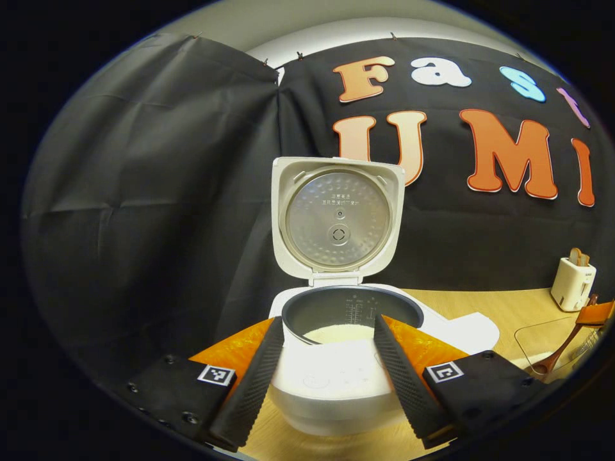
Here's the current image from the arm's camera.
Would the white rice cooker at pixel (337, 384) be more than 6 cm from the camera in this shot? Yes.
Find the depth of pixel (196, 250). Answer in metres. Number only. 0.601
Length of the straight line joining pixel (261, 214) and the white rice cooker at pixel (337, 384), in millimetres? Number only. 769
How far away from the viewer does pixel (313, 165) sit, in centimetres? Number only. 33.1
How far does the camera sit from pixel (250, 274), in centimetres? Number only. 75.0
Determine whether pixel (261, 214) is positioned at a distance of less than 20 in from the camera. No.
